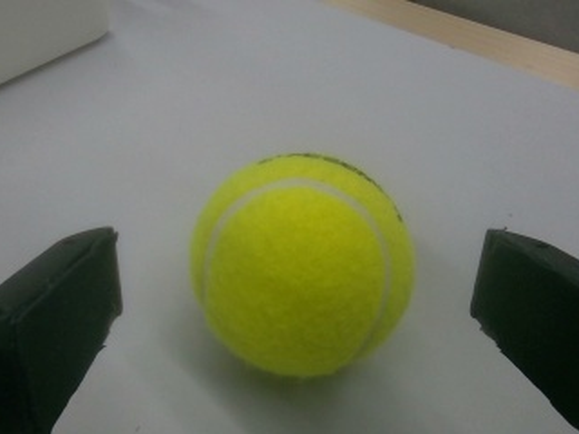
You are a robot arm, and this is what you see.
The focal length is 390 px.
The breadth of the ball located at (303,264) is about 59mm.
The depth of the ball located at (303,264) is 95mm.
